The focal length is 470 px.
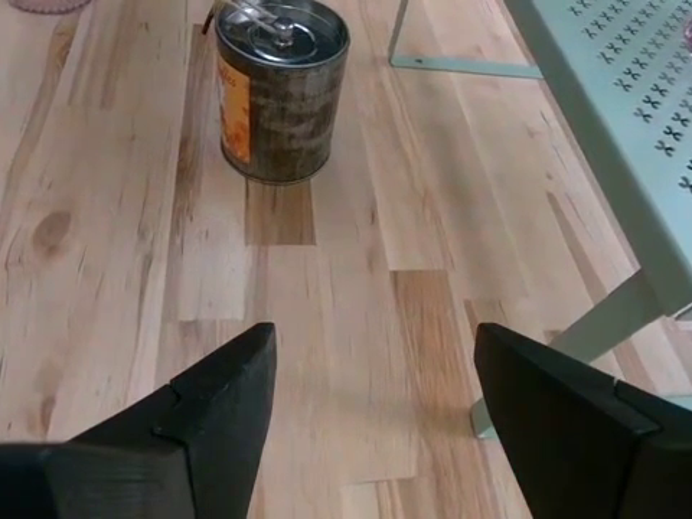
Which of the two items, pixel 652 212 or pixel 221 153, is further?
pixel 221 153

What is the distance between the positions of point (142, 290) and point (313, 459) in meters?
0.128

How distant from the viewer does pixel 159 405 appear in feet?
0.216

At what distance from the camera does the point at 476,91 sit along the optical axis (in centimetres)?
40.8

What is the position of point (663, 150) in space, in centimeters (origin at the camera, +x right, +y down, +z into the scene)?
(10.1, -3.5, 14.9)

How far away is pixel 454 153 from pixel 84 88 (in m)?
0.275

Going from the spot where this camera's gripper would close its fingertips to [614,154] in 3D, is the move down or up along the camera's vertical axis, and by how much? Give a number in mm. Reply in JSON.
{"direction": "up", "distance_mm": 51}

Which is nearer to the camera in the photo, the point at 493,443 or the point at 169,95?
the point at 493,443

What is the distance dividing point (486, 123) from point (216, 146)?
217 millimetres

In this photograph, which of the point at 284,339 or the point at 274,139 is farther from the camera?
the point at 274,139

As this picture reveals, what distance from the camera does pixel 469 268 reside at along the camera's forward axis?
30.1 centimetres

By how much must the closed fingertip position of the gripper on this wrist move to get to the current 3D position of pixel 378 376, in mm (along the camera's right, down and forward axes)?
(8, 44, 142)

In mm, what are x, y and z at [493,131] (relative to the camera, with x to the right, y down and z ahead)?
(120, -104, 381)

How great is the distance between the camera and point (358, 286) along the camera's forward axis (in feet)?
0.916

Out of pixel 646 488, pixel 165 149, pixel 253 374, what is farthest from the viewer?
pixel 165 149

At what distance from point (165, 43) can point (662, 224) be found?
0.374 m

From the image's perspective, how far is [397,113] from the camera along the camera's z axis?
0.373 m

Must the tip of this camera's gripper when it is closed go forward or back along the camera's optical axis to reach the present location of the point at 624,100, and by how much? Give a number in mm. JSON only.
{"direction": "forward", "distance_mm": 52}

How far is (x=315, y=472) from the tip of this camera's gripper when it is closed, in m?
0.139

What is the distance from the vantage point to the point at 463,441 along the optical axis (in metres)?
0.239

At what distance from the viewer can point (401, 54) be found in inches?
16.48

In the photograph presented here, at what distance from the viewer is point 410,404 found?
245 millimetres

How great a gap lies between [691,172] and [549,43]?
0.232ft

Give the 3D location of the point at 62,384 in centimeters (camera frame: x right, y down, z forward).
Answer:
(-13.6, 6.0, 22.1)

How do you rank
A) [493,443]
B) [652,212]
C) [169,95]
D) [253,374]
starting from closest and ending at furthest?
[253,374]
[652,212]
[493,443]
[169,95]

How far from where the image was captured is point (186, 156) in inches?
12.25

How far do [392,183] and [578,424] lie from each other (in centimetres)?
27.3
